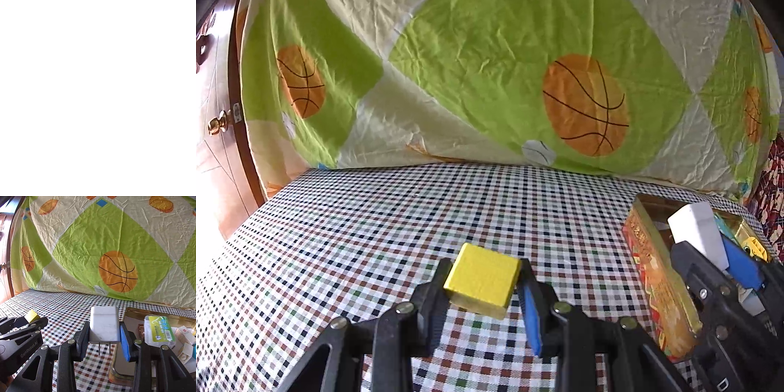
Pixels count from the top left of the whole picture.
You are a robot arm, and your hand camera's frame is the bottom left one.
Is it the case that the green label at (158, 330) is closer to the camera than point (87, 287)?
yes
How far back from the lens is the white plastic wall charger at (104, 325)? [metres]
around 0.103 metres
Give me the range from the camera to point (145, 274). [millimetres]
around 316 millimetres
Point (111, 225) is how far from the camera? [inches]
around 10.9 inches
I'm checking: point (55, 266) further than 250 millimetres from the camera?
yes
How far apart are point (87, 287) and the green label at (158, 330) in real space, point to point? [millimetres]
around 341 millimetres
